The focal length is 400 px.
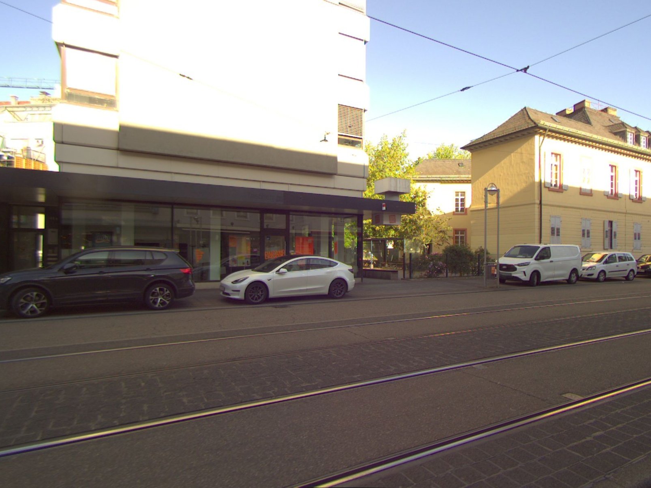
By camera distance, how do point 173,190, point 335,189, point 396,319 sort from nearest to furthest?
point 396,319 < point 173,190 < point 335,189

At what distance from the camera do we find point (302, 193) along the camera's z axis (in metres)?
15.8

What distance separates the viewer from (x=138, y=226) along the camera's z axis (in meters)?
18.0

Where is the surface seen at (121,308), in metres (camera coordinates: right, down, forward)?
(-5.33, 1.63, 10.81)

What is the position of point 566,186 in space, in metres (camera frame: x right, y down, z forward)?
(16.45, -3.76, 26.49)

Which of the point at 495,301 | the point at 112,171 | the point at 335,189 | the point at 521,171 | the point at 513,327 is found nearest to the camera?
the point at 513,327

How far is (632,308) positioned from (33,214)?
2365 centimetres

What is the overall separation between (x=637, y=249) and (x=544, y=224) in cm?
650

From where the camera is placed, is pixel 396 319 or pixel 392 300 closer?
pixel 396 319

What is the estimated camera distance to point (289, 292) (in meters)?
12.9

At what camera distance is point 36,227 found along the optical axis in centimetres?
1650

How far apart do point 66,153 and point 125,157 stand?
1.73m

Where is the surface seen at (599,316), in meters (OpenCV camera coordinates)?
(5.67, 1.45, 7.98)

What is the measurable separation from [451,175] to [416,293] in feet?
102

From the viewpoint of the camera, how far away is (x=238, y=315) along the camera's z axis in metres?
9.36

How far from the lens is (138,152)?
14.9 metres

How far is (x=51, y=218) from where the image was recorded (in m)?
16.7

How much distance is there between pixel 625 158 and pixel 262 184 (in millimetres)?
29338

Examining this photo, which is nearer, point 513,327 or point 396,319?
point 513,327

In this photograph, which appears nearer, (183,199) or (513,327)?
(513,327)

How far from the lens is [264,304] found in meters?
11.7

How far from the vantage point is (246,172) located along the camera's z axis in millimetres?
16647

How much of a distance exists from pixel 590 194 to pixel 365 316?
88.5ft
